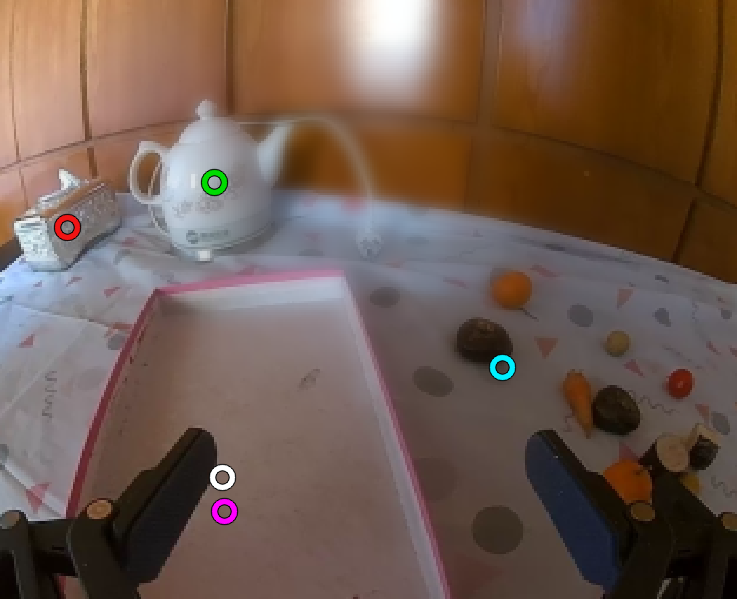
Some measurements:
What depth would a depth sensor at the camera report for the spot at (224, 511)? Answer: 0.167 m.
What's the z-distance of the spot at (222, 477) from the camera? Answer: 0.186 m.
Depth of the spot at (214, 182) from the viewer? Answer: 0.388 m.
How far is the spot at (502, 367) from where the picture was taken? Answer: 0.287 m.
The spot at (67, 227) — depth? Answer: 0.414 m.
